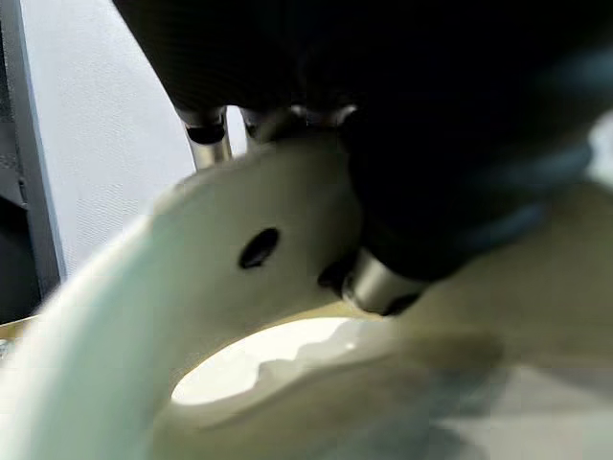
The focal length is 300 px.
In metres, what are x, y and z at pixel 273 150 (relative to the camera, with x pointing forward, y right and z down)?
(0.086, -0.012, -0.028)

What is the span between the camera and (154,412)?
0.308 ft

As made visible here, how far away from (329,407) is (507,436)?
60 mm

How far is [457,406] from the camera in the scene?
0.366 feet

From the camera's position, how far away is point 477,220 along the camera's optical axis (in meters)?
0.060

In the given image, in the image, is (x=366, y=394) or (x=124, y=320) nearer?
(x=124, y=320)

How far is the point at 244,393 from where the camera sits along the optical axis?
0.120 m

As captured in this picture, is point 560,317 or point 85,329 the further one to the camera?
point 560,317

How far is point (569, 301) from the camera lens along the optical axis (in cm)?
10.7

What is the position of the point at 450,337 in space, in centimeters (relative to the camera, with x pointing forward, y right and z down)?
(12.7, 5.8, 3.8)

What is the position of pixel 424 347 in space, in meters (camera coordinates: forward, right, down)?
(0.130, 0.048, 0.043)

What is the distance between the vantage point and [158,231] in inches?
3.04

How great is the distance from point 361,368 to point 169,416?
0.075 meters

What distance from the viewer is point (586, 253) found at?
0.100 metres

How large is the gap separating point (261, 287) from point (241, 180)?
0.041 meters

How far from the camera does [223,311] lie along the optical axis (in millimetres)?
109

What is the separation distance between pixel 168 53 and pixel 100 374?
2.91 inches

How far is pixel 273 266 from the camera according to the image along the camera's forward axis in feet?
0.350

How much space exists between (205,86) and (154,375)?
83 mm

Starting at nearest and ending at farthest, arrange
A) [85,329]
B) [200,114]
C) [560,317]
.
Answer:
[85,329] < [200,114] < [560,317]

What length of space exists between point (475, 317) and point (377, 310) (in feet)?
0.160

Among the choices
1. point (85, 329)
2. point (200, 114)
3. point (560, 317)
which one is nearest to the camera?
point (85, 329)
